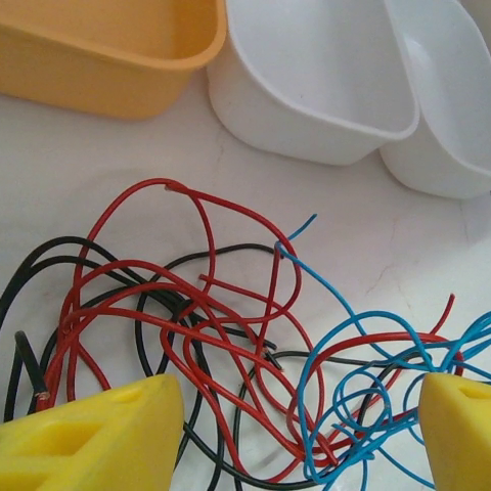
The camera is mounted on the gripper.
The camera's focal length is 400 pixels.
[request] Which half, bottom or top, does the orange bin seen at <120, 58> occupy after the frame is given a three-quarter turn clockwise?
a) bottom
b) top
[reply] a
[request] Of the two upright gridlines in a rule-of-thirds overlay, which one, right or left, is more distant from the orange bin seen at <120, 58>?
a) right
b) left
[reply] a
